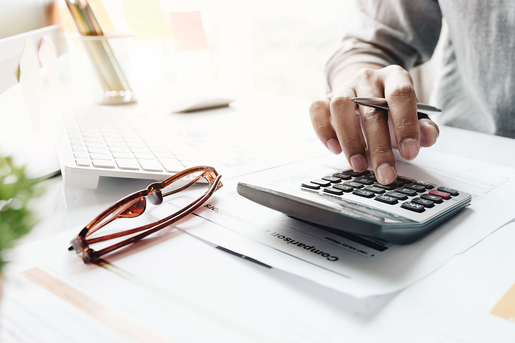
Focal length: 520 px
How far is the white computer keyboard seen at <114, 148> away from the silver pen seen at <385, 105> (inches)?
11.1 in
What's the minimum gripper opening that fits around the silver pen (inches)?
0.4 in
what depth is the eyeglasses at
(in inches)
17.0 in
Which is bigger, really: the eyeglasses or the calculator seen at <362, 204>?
the calculator
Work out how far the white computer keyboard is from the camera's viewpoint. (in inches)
21.7 in
